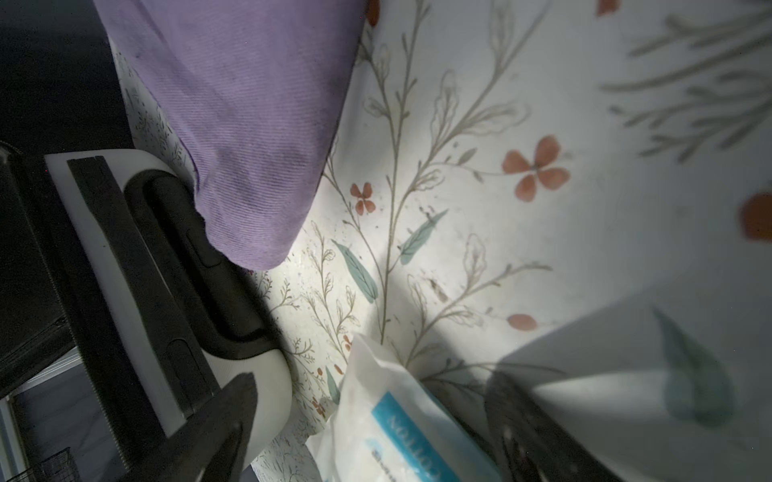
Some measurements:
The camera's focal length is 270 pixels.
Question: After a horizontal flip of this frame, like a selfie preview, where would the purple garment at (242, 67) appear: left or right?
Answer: Right

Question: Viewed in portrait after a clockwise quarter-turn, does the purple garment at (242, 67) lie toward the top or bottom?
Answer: Top

